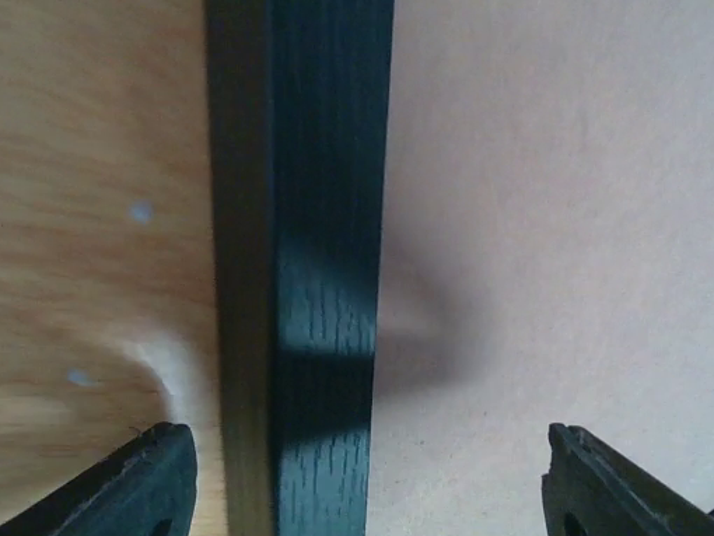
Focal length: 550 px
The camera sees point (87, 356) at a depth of 8.9cm.
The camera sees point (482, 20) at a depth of 10.3cm.
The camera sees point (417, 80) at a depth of 10.0cm.
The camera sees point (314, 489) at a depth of 9.7cm.
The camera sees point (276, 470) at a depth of 9.0cm.
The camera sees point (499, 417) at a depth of 15.0cm.
